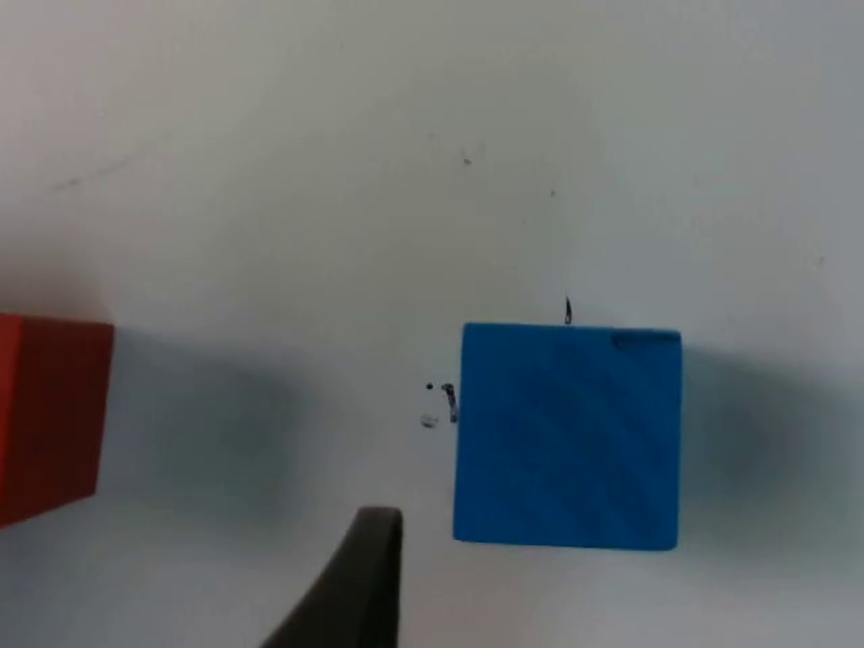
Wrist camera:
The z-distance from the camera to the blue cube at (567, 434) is 7 inches.
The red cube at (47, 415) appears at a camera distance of 8 inches.
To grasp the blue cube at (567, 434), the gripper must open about 2 inches.
